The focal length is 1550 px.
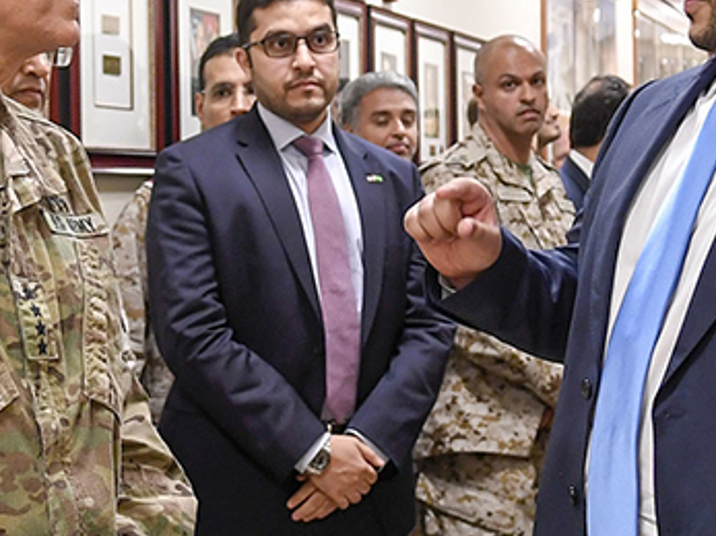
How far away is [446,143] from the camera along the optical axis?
6595mm

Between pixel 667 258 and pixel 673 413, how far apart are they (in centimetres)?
19

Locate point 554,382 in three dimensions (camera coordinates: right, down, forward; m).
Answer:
(0.47, 0.27, 3.67)

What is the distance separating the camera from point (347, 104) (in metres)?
4.67

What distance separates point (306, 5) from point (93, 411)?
57.9 inches

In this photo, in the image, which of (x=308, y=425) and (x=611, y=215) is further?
(x=308, y=425)

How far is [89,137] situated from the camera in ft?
12.2

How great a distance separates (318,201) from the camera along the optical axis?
3100 mm

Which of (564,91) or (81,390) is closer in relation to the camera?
(81,390)

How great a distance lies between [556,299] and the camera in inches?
83.8

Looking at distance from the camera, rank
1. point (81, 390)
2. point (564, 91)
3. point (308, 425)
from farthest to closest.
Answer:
1. point (564, 91)
2. point (308, 425)
3. point (81, 390)

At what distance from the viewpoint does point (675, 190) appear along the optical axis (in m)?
1.81

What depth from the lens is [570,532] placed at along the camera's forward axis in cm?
182

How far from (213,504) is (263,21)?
96 cm

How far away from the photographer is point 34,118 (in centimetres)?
200

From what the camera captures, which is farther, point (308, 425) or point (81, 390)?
point (308, 425)

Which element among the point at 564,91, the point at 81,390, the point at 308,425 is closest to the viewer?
the point at 81,390

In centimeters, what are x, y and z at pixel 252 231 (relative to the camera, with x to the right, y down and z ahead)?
(-20, -7, 300)

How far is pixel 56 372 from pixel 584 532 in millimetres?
635

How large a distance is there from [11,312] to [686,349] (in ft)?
2.42

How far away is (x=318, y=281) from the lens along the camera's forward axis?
10.1 feet

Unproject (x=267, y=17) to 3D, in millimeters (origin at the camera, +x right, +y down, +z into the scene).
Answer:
(-181, -502, 3109)

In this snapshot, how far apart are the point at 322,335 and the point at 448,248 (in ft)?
3.62
